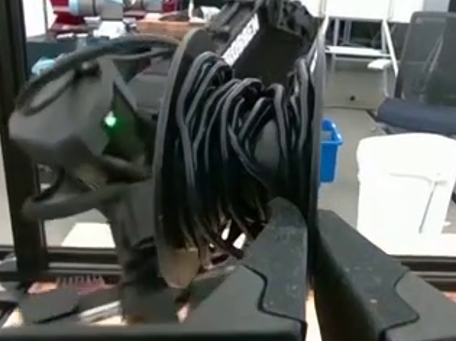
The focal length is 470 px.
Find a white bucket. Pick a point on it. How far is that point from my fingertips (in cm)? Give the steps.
Where the fingertips would meet: at (309, 226), depth ≈ 10.9 cm
White bucket: at (411, 163), depth ≈ 177.4 cm
Forward = object depth - fingertip depth = 177.4 - 10.9 = 166.5 cm
Right of the fingertips ≈ 54.9 cm
Down from the fingertips ≈ 4.8 cm
Straight-line distance = √(forward² + right² + down²) = √(166.5² + 54.9² + 4.8²) = 175.4 cm
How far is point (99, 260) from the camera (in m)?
0.733
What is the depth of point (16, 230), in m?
0.664
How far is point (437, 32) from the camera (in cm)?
297.4
